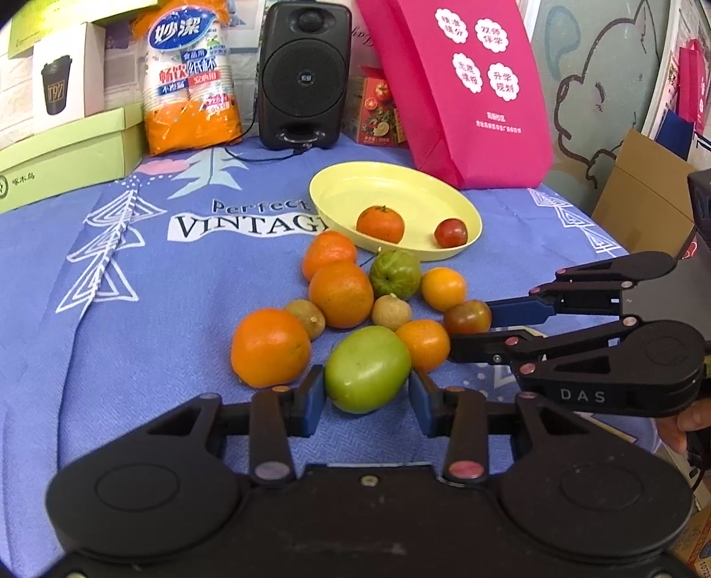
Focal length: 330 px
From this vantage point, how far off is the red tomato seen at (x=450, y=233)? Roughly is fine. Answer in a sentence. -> I'd estimate 30 centimetres.
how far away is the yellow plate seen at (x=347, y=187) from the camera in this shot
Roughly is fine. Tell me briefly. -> Maybe 37 centimetres.
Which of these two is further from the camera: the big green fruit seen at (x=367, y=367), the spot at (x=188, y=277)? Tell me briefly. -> The spot at (x=188, y=277), I'd say.
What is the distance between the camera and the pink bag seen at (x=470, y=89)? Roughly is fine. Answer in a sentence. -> Its depth is about 42 centimetres.
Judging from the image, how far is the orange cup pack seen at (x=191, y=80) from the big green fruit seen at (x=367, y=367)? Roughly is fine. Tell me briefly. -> About 46 centimetres.
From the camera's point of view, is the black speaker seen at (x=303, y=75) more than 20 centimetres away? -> Yep
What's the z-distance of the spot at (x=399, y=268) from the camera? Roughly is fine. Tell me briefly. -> About 22 centimetres from the camera.
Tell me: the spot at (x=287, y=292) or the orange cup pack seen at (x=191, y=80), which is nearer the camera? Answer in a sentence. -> The spot at (x=287, y=292) is nearer.
